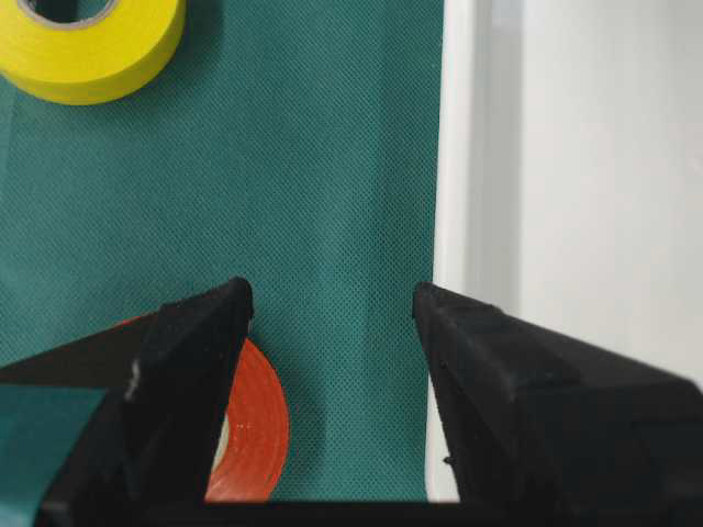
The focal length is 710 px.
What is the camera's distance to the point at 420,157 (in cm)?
26.3

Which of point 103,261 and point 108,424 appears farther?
point 103,261

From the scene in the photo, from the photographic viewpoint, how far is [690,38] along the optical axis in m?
0.282

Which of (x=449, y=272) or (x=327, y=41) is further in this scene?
(x=327, y=41)

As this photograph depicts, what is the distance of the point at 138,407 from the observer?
8.6 cm

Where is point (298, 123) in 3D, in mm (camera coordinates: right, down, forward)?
(-18, -55, 260)

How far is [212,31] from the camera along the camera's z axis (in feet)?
0.860

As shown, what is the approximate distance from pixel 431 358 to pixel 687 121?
0.628 ft

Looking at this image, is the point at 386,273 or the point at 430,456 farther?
the point at 386,273

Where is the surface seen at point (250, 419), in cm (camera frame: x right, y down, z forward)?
(-3.0, 4.6, 22.3)

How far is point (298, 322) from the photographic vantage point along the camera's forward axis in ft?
0.815

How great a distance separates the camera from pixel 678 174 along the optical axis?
0.893ft

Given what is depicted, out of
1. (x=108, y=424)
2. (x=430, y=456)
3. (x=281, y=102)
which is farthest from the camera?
(x=281, y=102)

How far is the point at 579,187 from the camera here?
0.266 m

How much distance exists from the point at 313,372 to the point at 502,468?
134 mm

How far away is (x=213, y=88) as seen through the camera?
0.259 meters

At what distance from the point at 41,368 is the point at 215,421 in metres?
0.042

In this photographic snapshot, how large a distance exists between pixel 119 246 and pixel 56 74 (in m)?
0.060

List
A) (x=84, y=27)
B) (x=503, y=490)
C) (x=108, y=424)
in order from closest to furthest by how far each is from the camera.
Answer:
(x=108, y=424), (x=503, y=490), (x=84, y=27)

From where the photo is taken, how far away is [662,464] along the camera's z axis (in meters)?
0.079

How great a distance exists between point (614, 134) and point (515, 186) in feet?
0.149

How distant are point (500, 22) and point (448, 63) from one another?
60 millimetres

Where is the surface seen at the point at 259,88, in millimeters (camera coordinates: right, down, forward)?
(-32, -68, 261)
